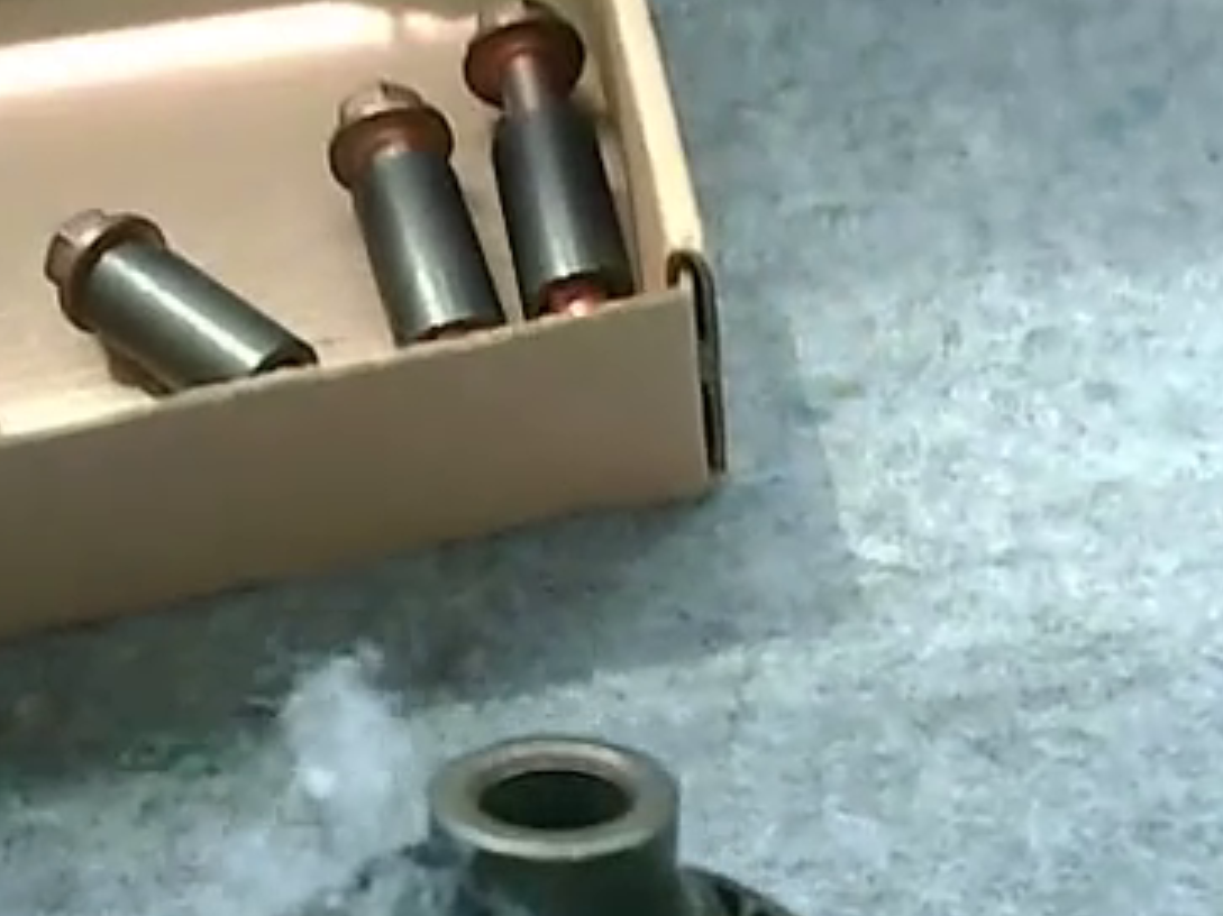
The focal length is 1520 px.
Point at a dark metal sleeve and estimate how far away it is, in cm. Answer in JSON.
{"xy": [550, 173], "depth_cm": 23.9}
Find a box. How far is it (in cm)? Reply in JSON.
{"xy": [109, 5], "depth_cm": 28.5}
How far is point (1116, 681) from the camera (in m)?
0.213
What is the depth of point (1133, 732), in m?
0.209
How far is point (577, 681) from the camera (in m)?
0.220
